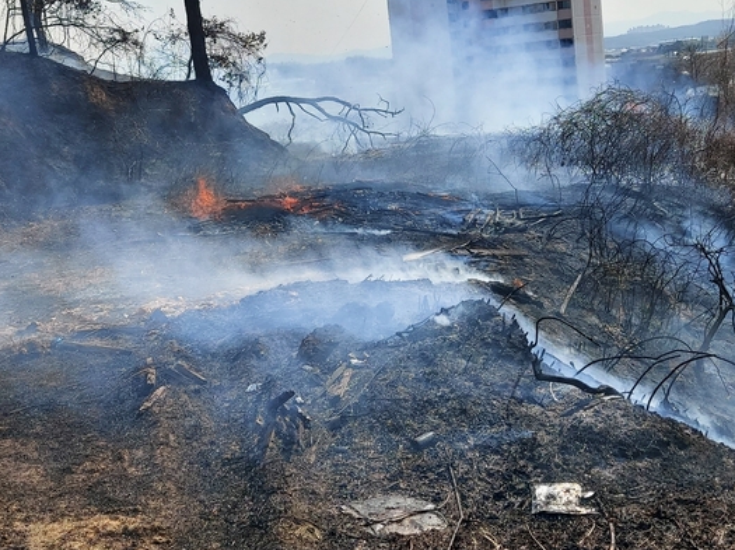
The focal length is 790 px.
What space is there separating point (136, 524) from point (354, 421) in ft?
5.44

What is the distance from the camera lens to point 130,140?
17.2 m

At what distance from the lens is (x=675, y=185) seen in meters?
14.1

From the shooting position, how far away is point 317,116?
19389mm

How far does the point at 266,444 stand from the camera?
5.28 m

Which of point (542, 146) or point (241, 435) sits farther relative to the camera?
point (542, 146)

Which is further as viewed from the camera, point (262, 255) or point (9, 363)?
point (262, 255)

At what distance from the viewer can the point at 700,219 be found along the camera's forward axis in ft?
43.9

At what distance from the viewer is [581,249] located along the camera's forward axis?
11.0m

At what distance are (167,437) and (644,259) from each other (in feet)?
21.9

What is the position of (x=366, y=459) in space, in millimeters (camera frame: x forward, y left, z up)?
(5179, 6, -1166)

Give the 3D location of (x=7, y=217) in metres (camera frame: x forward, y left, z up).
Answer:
(13.36, 6.08, 1.00)

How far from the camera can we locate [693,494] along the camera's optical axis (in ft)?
14.9

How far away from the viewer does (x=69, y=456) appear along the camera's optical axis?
526cm

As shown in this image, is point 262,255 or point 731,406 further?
point 262,255

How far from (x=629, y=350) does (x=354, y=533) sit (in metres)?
4.34

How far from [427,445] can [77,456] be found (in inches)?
89.4

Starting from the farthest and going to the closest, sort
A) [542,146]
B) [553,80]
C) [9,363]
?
[553,80] > [542,146] > [9,363]

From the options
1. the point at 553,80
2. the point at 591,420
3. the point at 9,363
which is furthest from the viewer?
the point at 553,80

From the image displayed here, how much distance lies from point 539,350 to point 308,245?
4.47m

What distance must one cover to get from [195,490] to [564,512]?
85.1 inches

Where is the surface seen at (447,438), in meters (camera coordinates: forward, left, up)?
(5.34, -0.53, -1.07)

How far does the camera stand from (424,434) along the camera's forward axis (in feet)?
17.7
